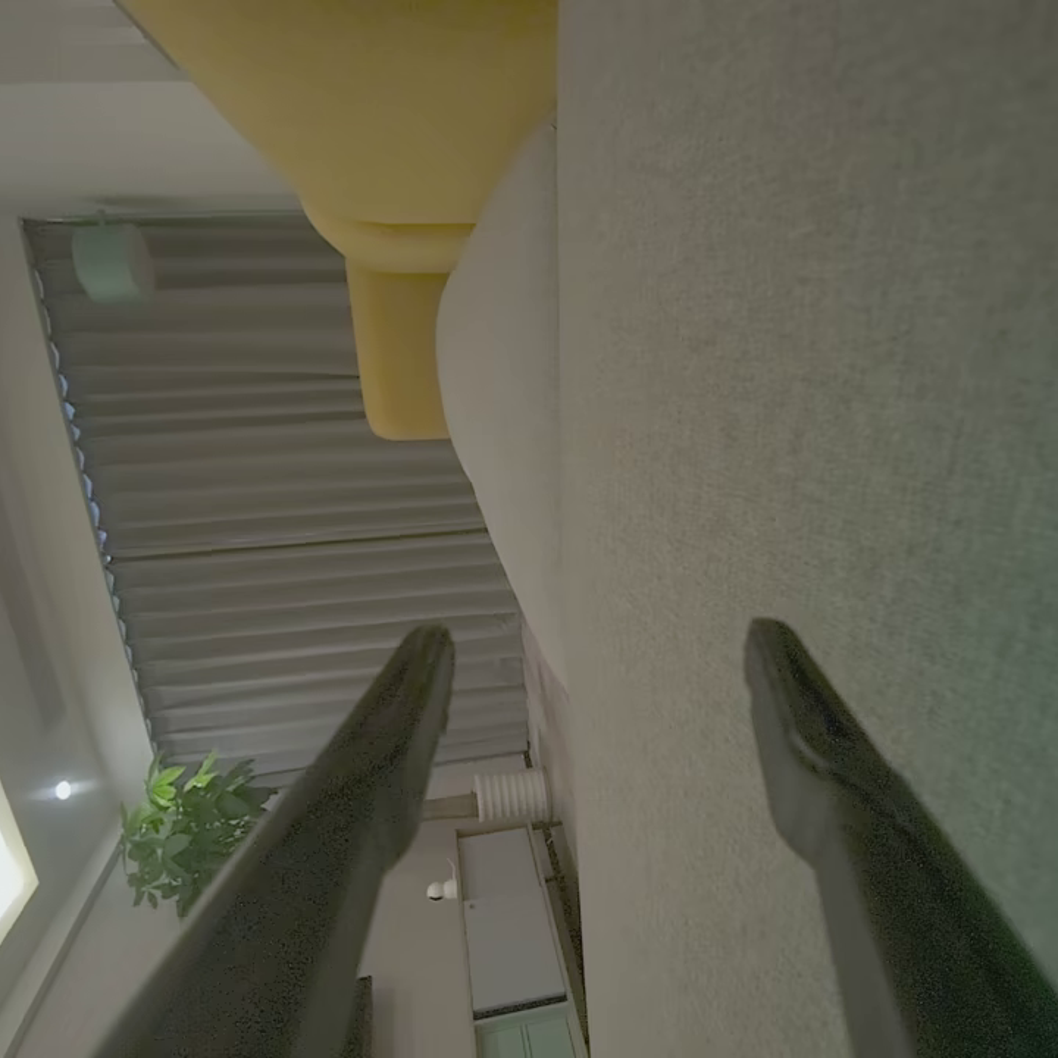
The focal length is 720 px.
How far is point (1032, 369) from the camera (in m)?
0.10
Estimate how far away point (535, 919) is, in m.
2.76
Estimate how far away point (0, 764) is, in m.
3.03
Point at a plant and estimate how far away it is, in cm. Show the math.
Position in the image: (184, 829)
Endpoints: (132, 894), (221, 768)
Apparent span = √((221 − 132)² + (894 − 768)²) = 154 px
Actual span ≈ 65.2 cm
Depth = focal length × actual span ÷ apparent span = 720 × 65.2 ÷ 154 = 304.8 cm
